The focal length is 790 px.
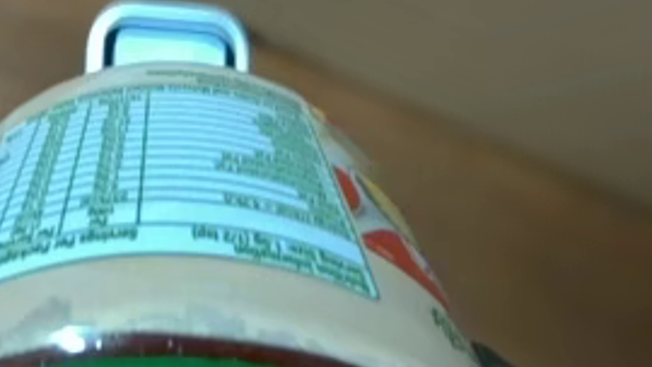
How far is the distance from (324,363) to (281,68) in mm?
479

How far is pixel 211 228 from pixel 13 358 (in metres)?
0.021

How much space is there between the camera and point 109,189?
7.6 centimetres

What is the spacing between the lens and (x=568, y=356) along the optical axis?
0.519 meters

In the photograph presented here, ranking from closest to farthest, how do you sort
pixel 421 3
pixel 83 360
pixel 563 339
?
pixel 83 360 < pixel 421 3 < pixel 563 339

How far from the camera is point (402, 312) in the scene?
0.076 metres

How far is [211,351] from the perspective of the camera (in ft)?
0.202

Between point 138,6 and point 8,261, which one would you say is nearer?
point 8,261

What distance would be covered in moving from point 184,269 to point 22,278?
0.047 ft

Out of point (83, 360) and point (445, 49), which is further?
point (445, 49)

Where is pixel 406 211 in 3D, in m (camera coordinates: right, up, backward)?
(0.049, -0.017, -0.522)

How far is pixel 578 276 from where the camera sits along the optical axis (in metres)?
0.546

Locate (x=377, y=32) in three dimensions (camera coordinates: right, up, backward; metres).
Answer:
(0.032, 0.095, -0.502)

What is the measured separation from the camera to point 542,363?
0.511m

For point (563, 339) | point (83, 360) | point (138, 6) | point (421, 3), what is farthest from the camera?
point (563, 339)

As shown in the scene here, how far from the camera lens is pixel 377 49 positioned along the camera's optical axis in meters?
0.516

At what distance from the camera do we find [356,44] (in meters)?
0.518

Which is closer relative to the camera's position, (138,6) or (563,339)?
(138,6)

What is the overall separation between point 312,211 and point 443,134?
48.2 cm

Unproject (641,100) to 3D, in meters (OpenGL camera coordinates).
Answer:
(0.181, 0.051, -0.500)

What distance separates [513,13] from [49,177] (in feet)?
1.365

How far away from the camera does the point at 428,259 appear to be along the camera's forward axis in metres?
0.513

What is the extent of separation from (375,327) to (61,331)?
1.05 inches
